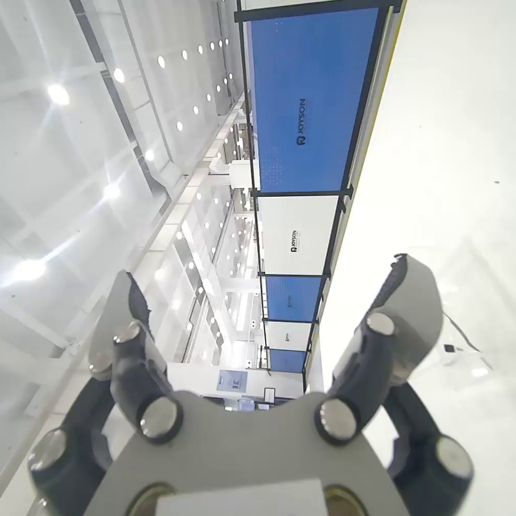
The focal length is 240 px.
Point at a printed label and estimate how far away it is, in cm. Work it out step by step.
Location: (237, 509)
Edge pixels: (155, 511), (327, 511)
Size in pixels = 327 - 155 = 172 px
Real size ≈ 3.3 cm
Depth = focal length · real size / size in pixels = 240 · 3.3 / 172 = 4.6 cm
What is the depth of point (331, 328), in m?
0.69
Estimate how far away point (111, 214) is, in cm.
404.3
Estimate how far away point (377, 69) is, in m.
1.75
